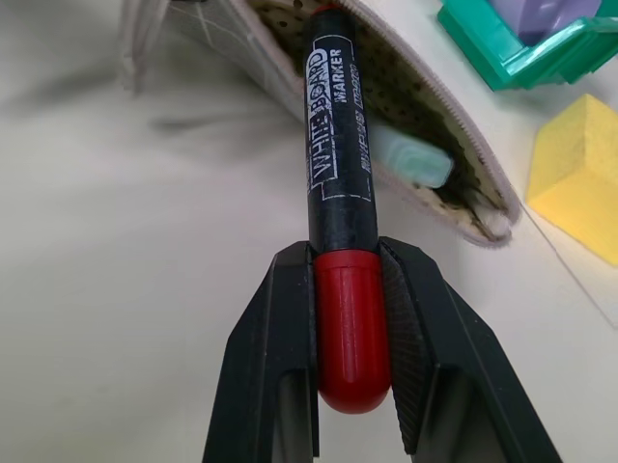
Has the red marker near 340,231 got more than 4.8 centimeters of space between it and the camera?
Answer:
yes
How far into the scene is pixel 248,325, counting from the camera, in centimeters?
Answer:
6.6 centimeters
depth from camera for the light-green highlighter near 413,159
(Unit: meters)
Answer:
0.149 meters
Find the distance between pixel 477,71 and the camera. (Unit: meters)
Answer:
0.357 meters
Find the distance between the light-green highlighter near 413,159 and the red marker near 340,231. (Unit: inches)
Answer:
2.9 inches
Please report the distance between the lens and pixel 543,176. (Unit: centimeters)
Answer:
28.8 centimeters
